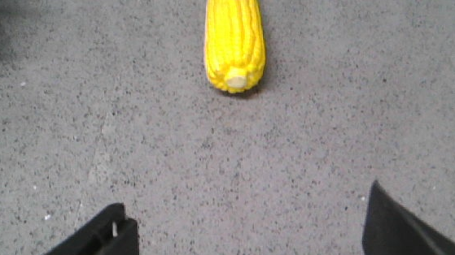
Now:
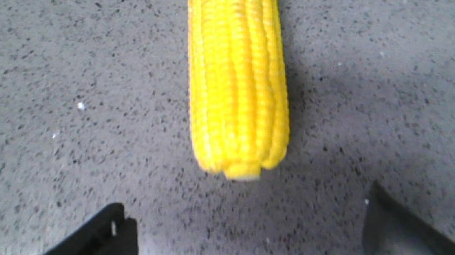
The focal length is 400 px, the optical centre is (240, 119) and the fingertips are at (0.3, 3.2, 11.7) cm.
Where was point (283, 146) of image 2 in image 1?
[261, 58]
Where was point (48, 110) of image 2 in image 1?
[113, 67]
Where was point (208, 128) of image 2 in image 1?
[215, 45]
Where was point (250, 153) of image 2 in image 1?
[239, 55]
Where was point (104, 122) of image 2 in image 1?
[148, 73]
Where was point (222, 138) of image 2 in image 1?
[223, 49]
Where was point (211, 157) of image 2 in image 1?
[216, 63]
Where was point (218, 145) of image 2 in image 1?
[220, 54]
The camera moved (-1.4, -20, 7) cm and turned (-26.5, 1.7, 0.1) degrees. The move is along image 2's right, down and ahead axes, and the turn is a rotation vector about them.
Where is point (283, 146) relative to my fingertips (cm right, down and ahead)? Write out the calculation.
In image 1: (261, 58)
Lens distortion: small
Corrected for the turn = (261, 58) rotated by (26.5, -1.7, -0.1) degrees = (252, -163)
Parallax in y = -163 - 146 = -309 px
Pixels from centre = -163 - 119 = -282 px
Depth = (focal length * move down - pixels from centre * move ahead) / parallax = (400 * (-20) - (-282) * 7) / (-309) = (-8000 - (-1974)) / (-309) = -6026 / (-309) = 19.5 cm
Right of the camera = (x - centre x) * depth / focal length = (283 - 240) * 19.5 / 400 = 2.1 cm
Down from the camera = (y - centre y) * depth / focal length = (146 - 119) * 19.5 / 400 = 1.3 cm
Offset = (right, down, depth) - fingertips = (2.1, 1.3, 19.5) - (0.3, 3.2, 11.7) = (1.8, -1.9, 7.8) cm
Between the fingers? no
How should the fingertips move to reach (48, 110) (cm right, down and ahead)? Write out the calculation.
In image 1: (113, 67)
Lens distortion: small
Corrected for the turn = (113, 67) rotated by (26.5, -1.7, -0.1) degrees = (73, -152)
Parallax in y = -152 - 110 = -262 px
Pixels from centre = -152 - 119 = -271 px
Depth = (focal length * move down - pixels from centre * move ahead) / parallax = (400 * (-20) - (-271) * 7) / (-262) = (-8000 - (-1897)) / (-262) = -6103 / (-262) = 23.3 cm
Right of the camera = (x - centre x) * depth / focal length = (48 - 240) * 23.3 / 400 = -11.2 cm
Down from the camera = (y - centre y) * depth / focal length = (110 - 119) * 23.3 / 400 = -0.5 cm
Offset = (right, down, depth) - fingertips = (-11.2, -0.5, 23.3) - (0.3, 3.2, 11.7) = (-11.5, -3.7, 11.6) cm
Between the fingers? no
